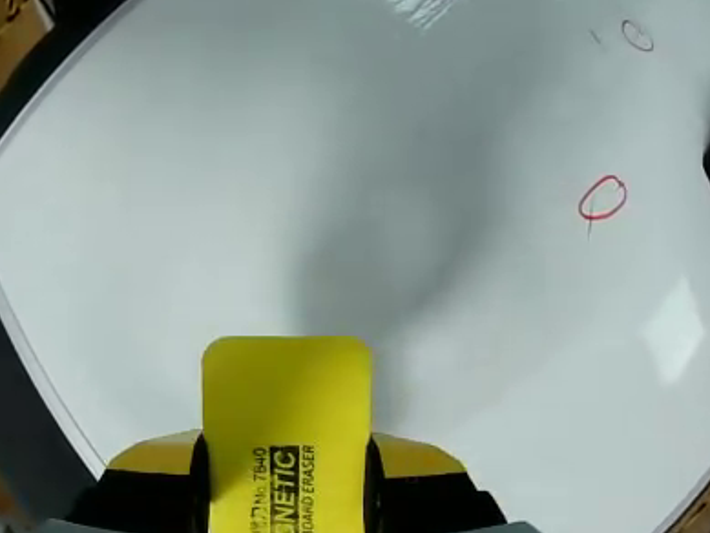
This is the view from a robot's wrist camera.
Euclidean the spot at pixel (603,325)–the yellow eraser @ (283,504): 193 mm
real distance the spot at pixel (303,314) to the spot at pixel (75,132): 195 mm
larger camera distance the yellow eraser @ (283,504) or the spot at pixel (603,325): the spot at pixel (603,325)
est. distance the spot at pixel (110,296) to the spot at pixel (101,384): 57 mm
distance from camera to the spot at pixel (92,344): 192 mm
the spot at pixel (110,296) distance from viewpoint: 193 mm
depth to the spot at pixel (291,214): 191 mm
